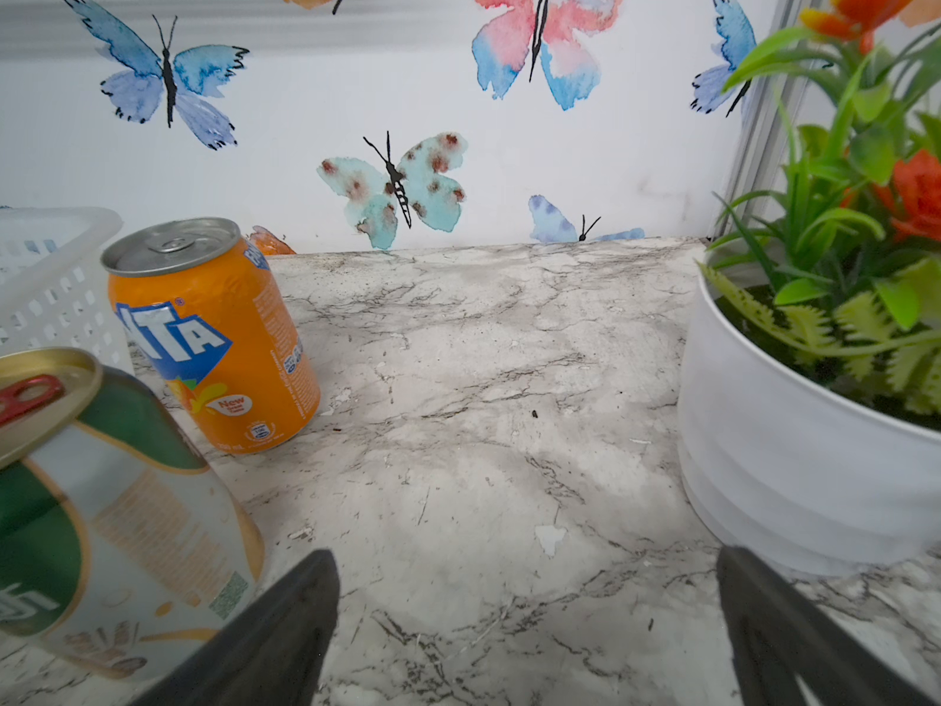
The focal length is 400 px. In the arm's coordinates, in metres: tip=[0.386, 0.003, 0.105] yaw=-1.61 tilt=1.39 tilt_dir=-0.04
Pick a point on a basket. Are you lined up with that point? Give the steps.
Basket: at (56, 315)
Going straight down, the gripper lands at: (519, 703)
Offset right in the image ≈ -0.238 m
Offset up in the image ≈ 0.123 m
Image right, in the arm's axes = (cos(yaw), sin(yaw)) = (cos(-1.61), sin(-1.61)) = (-0.039, -0.999)
Image up, in the arm's axes = (-sin(yaw), cos(yaw)) = (0.999, -0.039)
Move = offset right × image right + offset up × image up = -0.238 × (-0.039, -0.999) + 0.123 × (0.999, -0.039) = (0.132, 0.233) m
Goal = tip + move = (0.386, 0.003) + (0.132, 0.233) = (0.518, 0.236) m
Distance to move = √(0.132² + 0.233²) = 0.268 m
Lined up (within 0.02 m)? 0.268 ≥ 0.02, so no
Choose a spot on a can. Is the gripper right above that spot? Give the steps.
Can: at (107, 544)
Going straight down, the gripper lands at: (519, 703)
Offset right in the image ≈ -0.124 m
Offset up in the image ≈ 0.014 m
Image right, in the arm's axes = (cos(yaw), sin(yaw)) = (cos(-1.61), sin(-1.61)) = (-0.039, -0.999)
Image up, in the arm's axes = (-sin(yaw), cos(yaw)) = (0.999, -0.039)
Move = offset right × image right + offset up × image up = -0.124 × (-0.039, -0.999) + 0.014 × (0.999, -0.039) = (0.019, 0.123) m
Goal = tip + move = (0.386, 0.003) + (0.019, 0.123) = (0.405, 0.126) m
Distance to move = √(0.019² + 0.123²) = 0.124 m
Lined up (within 0.02 m)? 0.124 ≥ 0.02, so no
